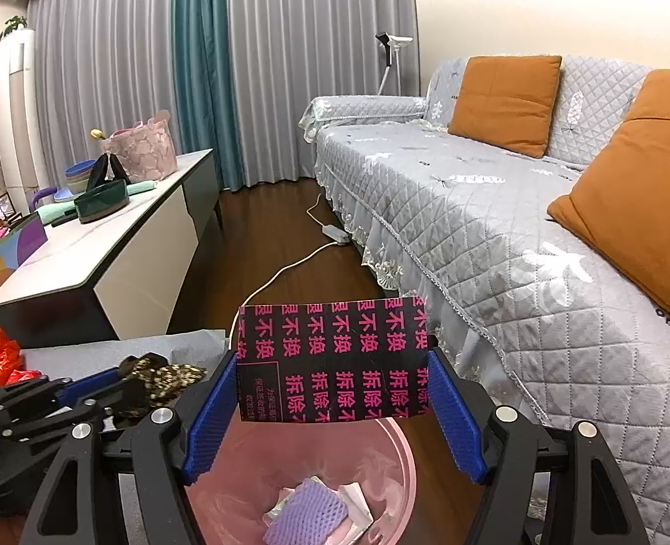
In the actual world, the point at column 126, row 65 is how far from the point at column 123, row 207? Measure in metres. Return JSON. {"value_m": 1.81}
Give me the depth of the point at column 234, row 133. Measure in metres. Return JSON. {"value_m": 1.86}
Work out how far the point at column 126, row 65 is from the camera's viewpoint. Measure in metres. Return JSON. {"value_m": 1.38}
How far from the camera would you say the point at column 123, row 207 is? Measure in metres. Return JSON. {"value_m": 0.57}
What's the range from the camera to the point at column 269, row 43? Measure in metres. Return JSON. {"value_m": 1.60}
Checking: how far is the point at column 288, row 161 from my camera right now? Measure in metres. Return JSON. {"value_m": 2.07}
